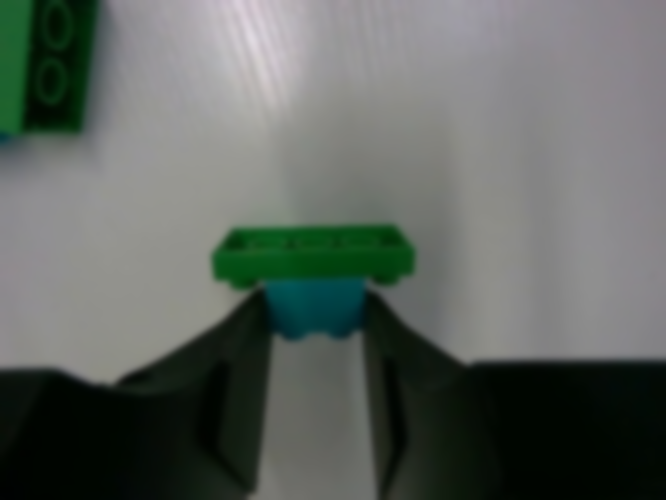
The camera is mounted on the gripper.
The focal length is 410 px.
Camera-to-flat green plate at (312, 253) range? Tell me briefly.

Close to 5.0 in.

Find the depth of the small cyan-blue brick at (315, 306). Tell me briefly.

5.3 in.

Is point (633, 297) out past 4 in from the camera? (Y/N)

Y

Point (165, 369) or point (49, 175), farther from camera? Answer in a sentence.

That's point (49, 175).

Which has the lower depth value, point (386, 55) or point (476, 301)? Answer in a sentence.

Point (386, 55) is closest.

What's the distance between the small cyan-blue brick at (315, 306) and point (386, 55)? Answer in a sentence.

The distance is about 3.5 in.

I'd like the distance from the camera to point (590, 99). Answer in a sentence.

Its depth is about 5.8 in.

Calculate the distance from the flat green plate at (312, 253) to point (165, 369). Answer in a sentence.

They're about 2.3 in apart.

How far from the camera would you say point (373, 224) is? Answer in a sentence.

Its depth is about 6.2 in.

